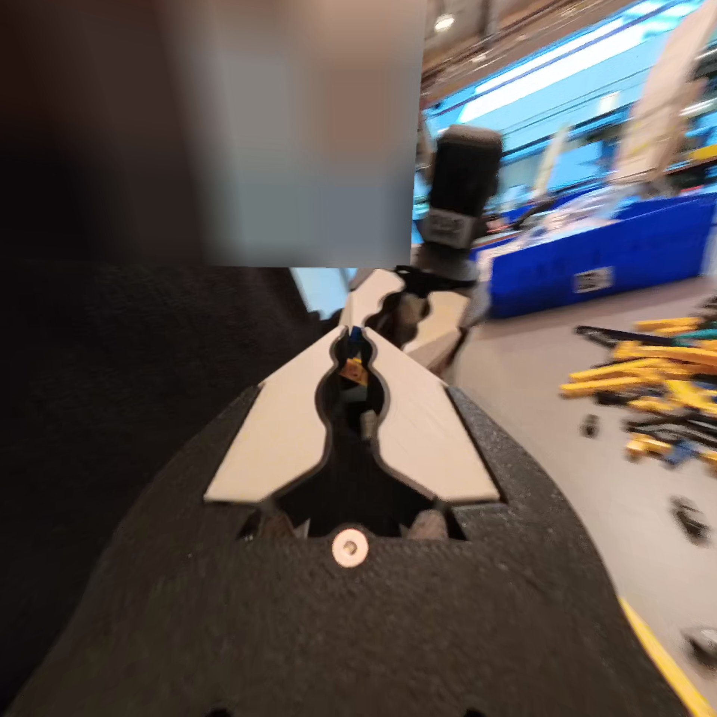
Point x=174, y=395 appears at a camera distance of 0.189 meters.
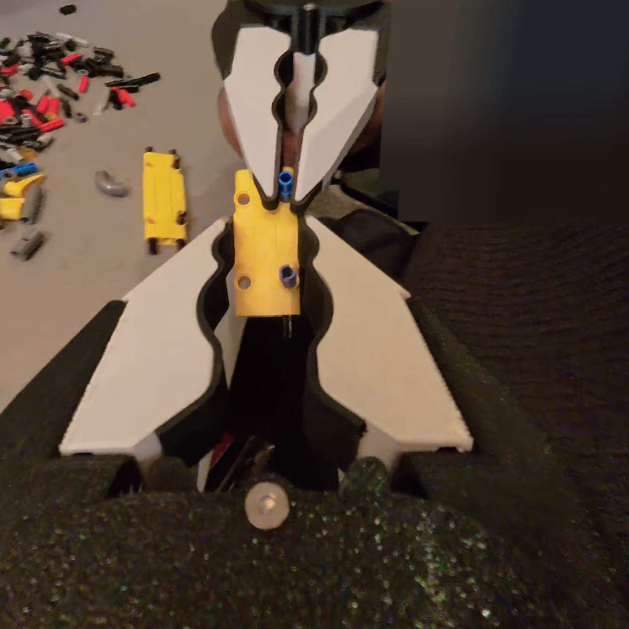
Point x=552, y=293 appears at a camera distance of 0.186 meters.
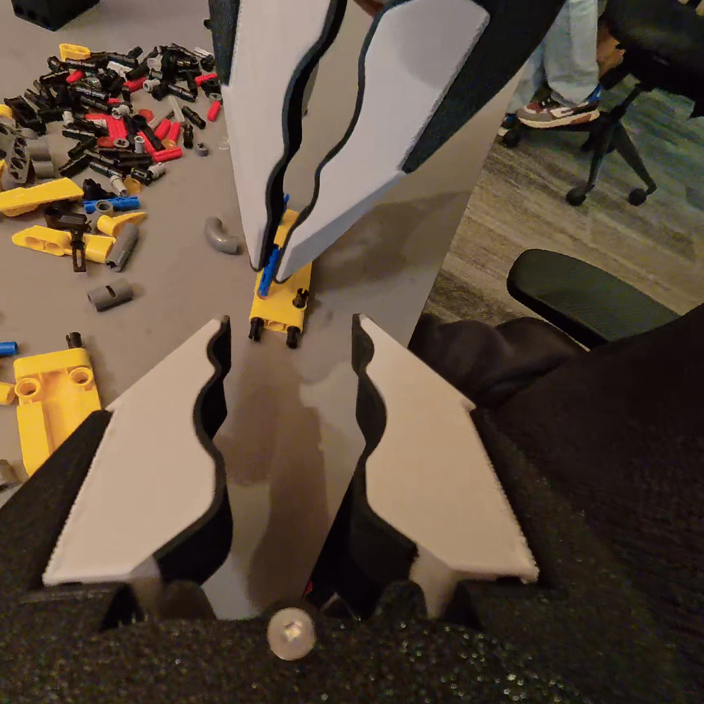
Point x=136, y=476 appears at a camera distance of 0.072 meters.
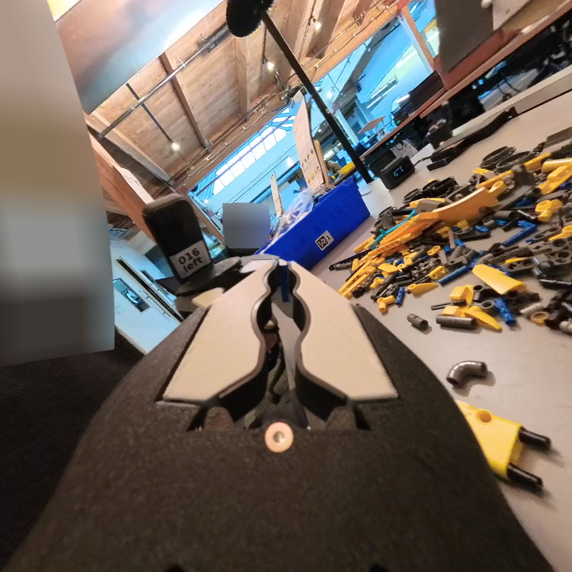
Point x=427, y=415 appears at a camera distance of 0.060 meters.
